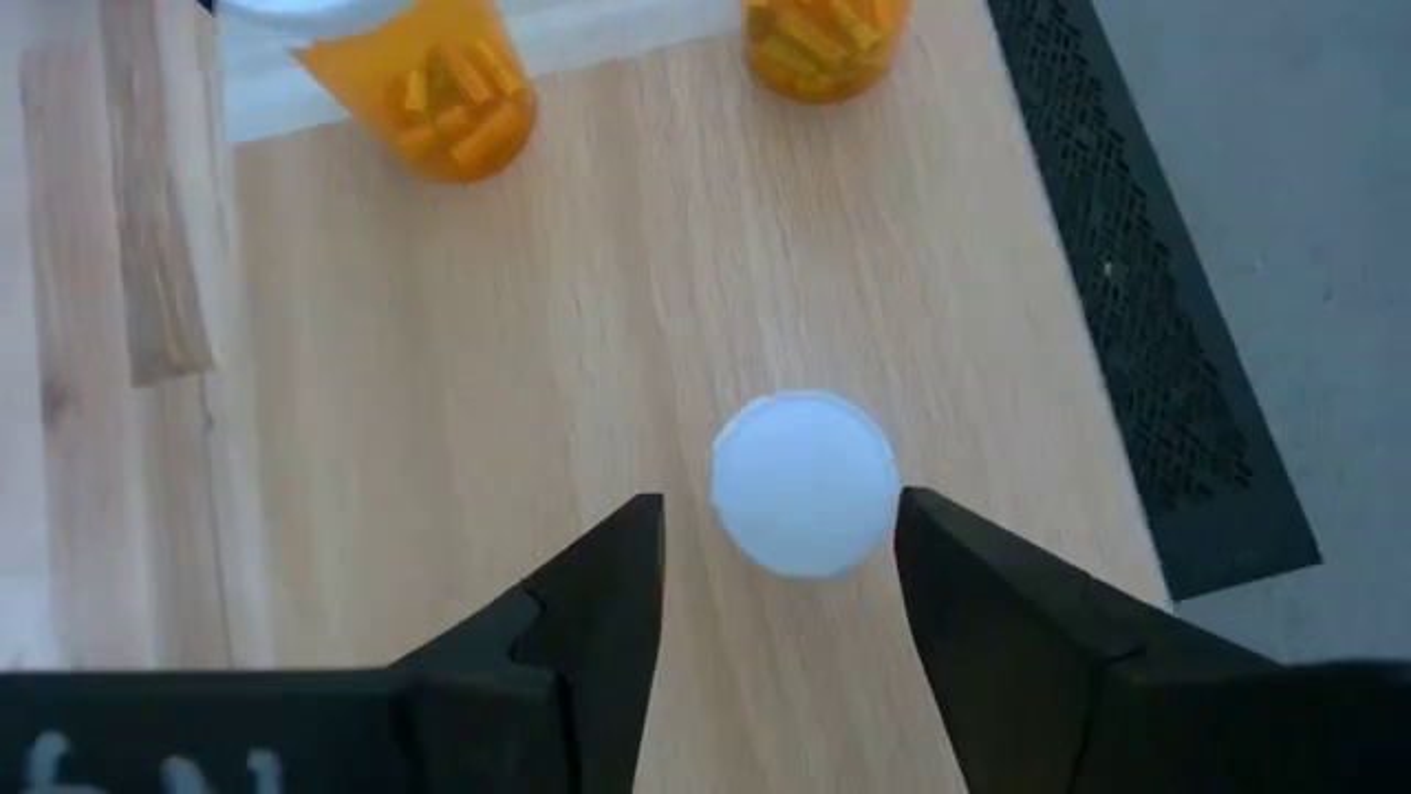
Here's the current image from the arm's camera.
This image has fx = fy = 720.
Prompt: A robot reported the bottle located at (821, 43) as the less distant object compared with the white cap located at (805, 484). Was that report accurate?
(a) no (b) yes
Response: (a)

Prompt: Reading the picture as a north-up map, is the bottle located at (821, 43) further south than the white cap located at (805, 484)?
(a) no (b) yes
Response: (a)

